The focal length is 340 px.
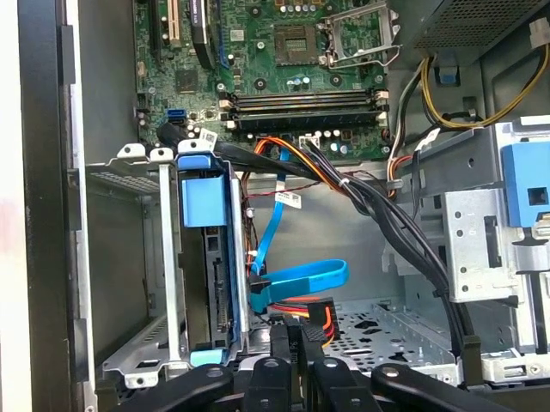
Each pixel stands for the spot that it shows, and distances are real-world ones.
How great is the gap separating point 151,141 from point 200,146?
0.534 ft

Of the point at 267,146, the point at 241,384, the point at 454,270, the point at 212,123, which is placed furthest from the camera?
the point at 212,123

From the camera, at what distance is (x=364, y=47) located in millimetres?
331

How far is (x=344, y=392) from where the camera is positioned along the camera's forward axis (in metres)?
0.095

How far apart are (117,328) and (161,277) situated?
0.299 ft

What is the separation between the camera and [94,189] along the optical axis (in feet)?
0.772

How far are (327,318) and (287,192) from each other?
0.399ft

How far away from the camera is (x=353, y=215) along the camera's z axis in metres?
0.349

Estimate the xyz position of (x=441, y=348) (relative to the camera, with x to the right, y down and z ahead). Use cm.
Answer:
(10.3, 8.5, 20.7)

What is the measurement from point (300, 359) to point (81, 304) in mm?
113

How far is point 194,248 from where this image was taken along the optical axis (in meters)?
0.189

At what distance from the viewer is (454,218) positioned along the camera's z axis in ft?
0.609

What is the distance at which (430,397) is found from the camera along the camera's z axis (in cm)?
9.8

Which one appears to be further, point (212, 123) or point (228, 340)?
point (212, 123)

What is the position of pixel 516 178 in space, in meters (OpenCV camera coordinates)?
(0.130, -0.017, 0.180)

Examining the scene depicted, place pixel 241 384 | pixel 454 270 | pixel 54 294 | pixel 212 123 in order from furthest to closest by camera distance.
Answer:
pixel 212 123, pixel 454 270, pixel 54 294, pixel 241 384

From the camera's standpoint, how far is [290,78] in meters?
0.335

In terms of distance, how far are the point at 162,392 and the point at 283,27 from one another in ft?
1.113

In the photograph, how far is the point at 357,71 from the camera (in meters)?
0.338

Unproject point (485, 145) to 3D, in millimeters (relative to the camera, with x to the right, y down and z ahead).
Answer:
(126, -39, 199)

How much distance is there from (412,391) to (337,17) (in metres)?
0.341

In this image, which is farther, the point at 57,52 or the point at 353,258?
the point at 353,258

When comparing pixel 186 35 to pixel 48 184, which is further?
pixel 186 35
